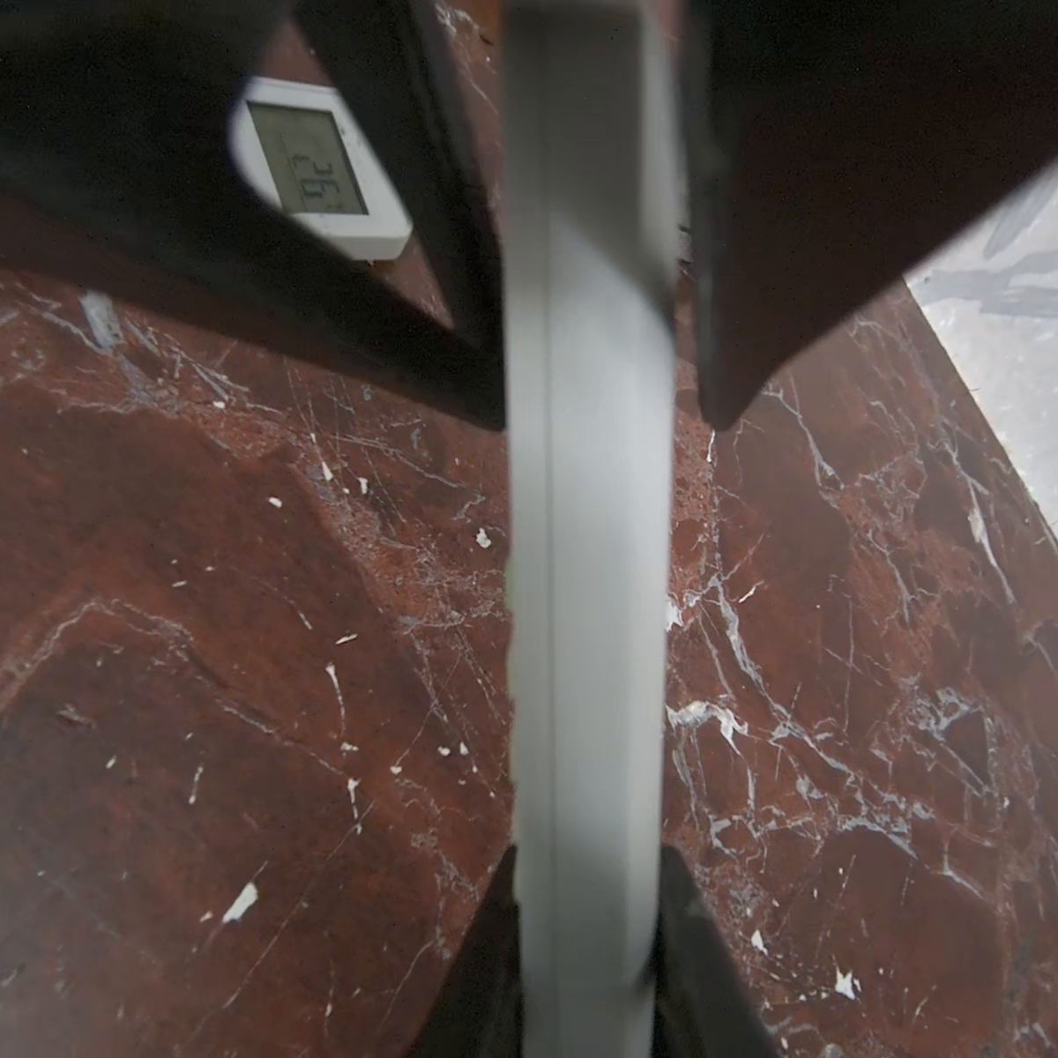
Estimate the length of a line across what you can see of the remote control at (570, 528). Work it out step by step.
Physical size ≈ 1.5 cm
Edges: (511, 528), (670, 529)
Size in pixels = √((670 - 511)² + (529 - 528)²) = 159 px
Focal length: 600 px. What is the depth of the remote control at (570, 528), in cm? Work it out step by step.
Depth = focal length · physical size / size in pixels = 600 · 1.5 / 159 = 5.7 cm
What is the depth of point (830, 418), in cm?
34.6
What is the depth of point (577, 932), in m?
0.065
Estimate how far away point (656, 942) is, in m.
0.070
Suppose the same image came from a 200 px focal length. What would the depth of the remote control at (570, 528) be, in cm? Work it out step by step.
Depth = focal length · physical size / size in pixels = 200 · 1.5 / 159 = 1.9 cm
